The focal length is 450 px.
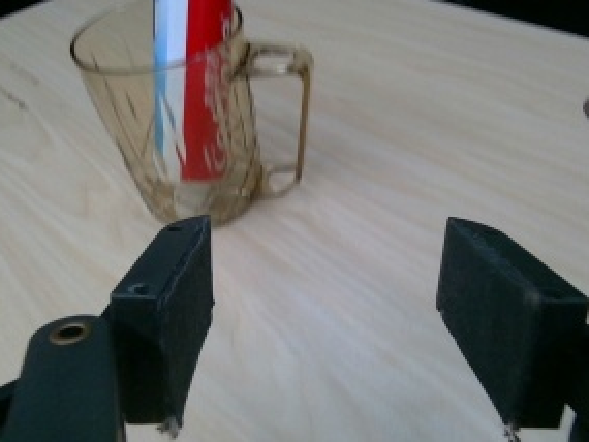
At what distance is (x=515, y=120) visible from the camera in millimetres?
294

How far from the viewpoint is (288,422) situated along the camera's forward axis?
18.2cm

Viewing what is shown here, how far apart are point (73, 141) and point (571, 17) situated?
1584mm

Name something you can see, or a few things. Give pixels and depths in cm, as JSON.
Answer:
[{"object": "cup", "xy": [191, 122], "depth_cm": 19.7}, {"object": "tube", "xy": [195, 15], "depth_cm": 19.1}]

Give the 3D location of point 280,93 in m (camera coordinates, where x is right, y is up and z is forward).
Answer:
(-0.011, 0.095, 0.336)

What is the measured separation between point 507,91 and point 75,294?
30.4 centimetres

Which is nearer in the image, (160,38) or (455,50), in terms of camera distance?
(160,38)

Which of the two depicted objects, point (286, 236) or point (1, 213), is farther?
point (1, 213)

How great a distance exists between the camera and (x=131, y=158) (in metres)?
0.21

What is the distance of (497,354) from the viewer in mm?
80

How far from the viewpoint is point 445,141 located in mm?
286

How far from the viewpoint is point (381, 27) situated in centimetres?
39.3

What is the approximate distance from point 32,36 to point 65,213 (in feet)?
0.90

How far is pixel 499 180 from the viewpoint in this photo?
260 mm

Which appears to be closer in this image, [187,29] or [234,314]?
[187,29]

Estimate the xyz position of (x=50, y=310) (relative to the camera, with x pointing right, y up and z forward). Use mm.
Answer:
(-123, -46, 224)

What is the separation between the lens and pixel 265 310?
215 millimetres
